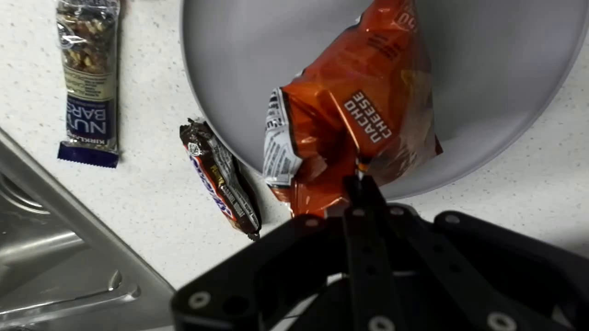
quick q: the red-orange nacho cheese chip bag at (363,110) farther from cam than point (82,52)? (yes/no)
no
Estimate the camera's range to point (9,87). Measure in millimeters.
274 mm
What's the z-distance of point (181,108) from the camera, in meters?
0.279 m
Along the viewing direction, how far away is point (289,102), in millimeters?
142 mm
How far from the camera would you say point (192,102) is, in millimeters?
275 mm
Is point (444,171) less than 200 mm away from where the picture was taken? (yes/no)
no
